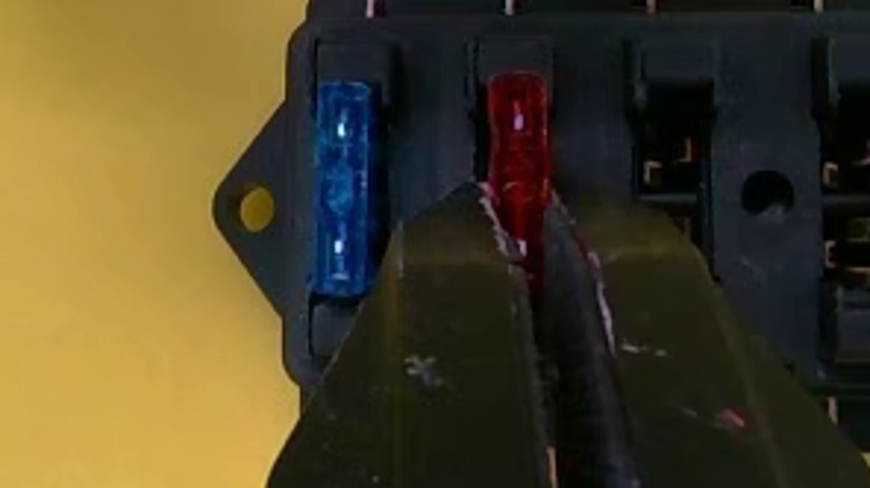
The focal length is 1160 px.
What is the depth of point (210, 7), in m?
0.140
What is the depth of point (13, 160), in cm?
13.8
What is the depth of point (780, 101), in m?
0.108
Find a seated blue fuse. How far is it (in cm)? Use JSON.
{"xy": [345, 189], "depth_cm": 11.1}
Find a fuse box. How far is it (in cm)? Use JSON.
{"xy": [771, 189], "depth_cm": 10.8}
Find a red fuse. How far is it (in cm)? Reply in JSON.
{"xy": [515, 119], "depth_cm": 10.8}
